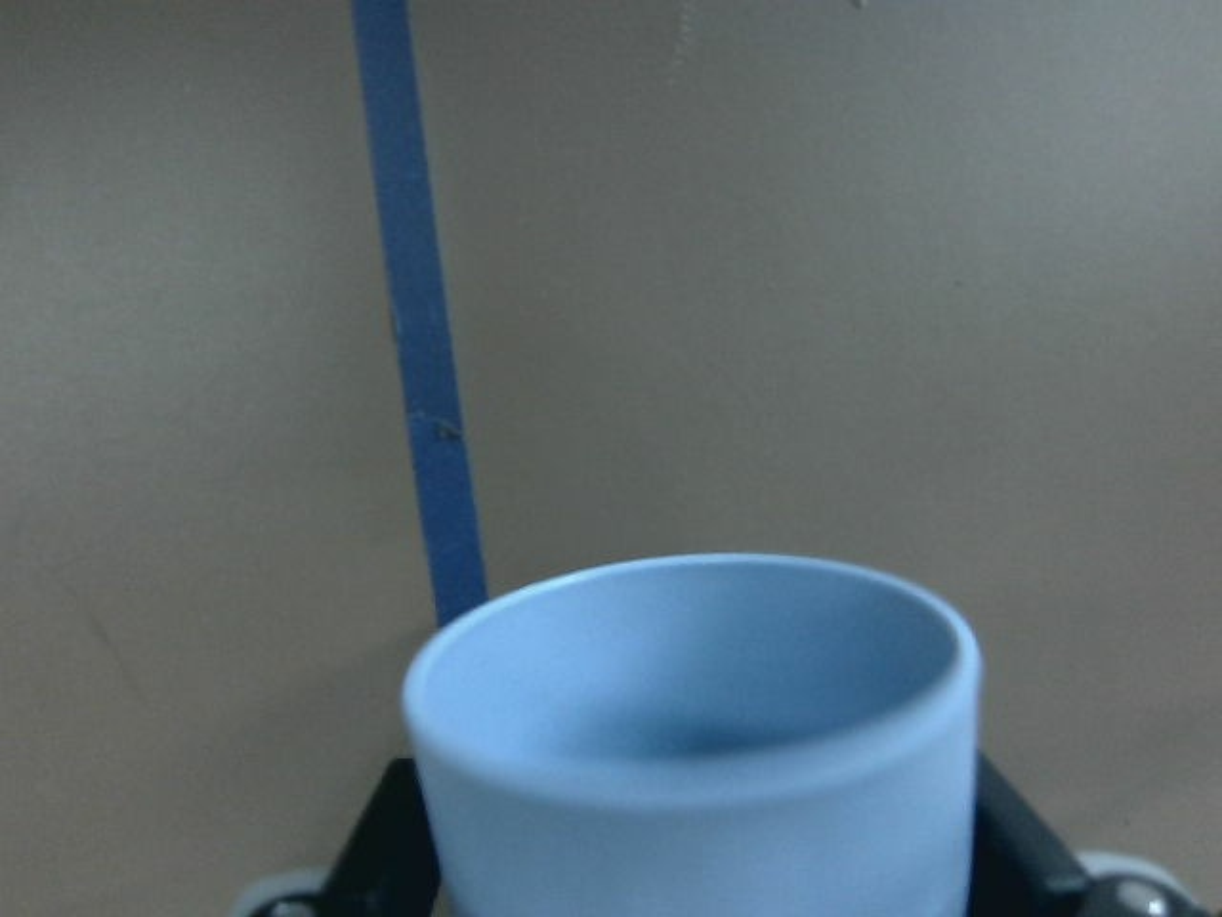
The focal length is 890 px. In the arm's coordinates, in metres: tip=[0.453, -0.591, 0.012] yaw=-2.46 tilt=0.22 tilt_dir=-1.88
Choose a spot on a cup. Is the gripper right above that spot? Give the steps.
Cup: pixel (697, 734)
Where the gripper would land: (666, 760)
Error right in the picture ~ 0.001 m
Error up in the picture ~ 0.011 m
Picture right, in the arm's axes = (cos(yaw), sin(yaw)) = (cos(-2.46), sin(-2.46)) = (-0.777, -0.630)
Picture up, in the arm's axes = (-sin(yaw), cos(yaw)) = (0.630, -0.777)
Move = error right * picture right + error up * picture up = 0.001 * (-0.777, -0.630) + 0.011 * (0.630, -0.777) = (0.006, -0.009) m
New position = tip + move = (0.453, -0.591) + (0.006, -0.009) = (0.459, -0.600) m
Length of the move = sqrt(0.006**2 + (-0.009)**2) = 0.011 m
Lined up (within 0.02 m)? 0.011 < 0.02, so yes
